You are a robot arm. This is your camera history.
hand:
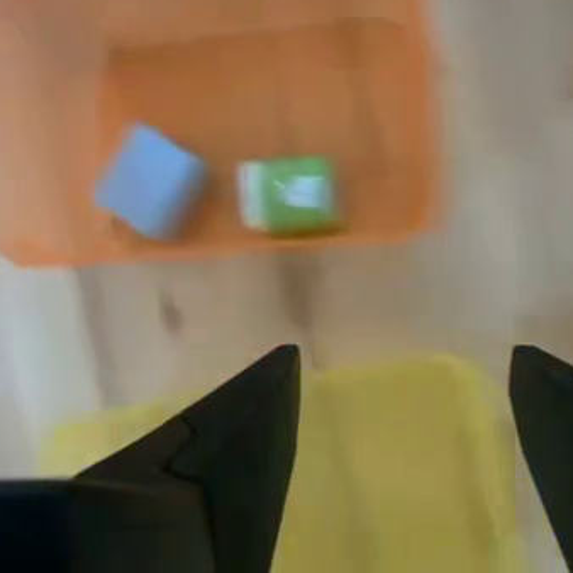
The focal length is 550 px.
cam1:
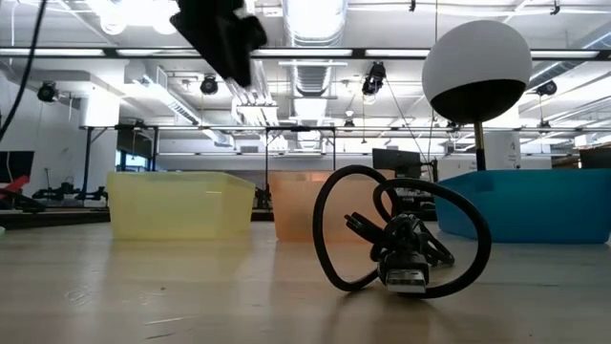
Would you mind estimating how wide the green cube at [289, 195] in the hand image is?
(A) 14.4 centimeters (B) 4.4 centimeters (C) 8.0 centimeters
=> B
